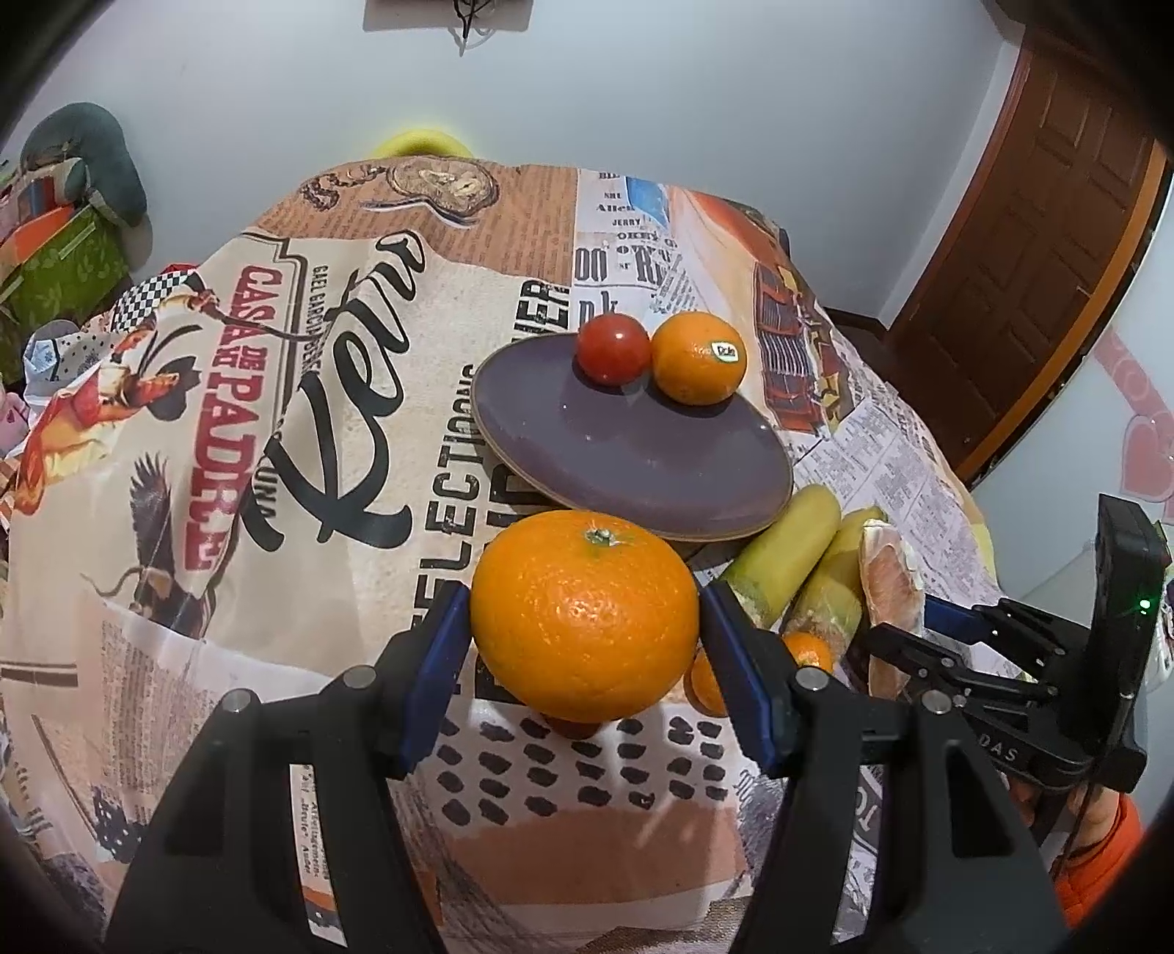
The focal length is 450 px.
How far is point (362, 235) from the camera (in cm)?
32.0
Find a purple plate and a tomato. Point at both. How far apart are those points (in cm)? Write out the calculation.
Purple plate: pixel (698, 475), depth ≈ 25.5 cm
Tomato: pixel (613, 349), depth ≈ 27.7 cm
Offset in the image plane ≈ 9.2 cm
Depth offset = 27.7 - 25.5 = 2.2 cm
Straight-line distance = √(offset in the image plane² + depth offset²) = √(9.2² + 2.2²) = 9.5 cm
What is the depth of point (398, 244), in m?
0.302
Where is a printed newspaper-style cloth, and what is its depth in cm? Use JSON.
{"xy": [263, 485], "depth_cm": 17.3}
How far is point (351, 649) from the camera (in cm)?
16.0
